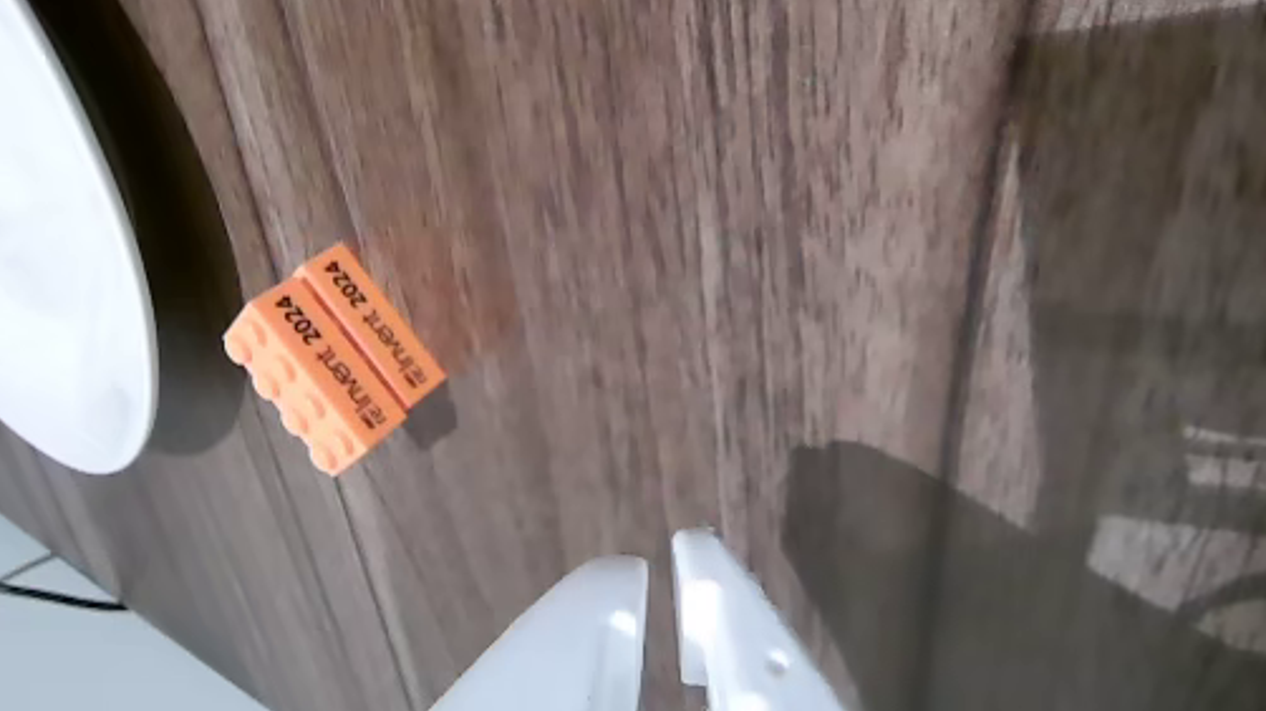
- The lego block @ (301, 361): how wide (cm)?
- Approximately 1.8 cm
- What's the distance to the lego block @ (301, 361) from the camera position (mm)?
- Approximately 160 mm
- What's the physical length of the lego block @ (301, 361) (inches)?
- Approximately 1.4 in
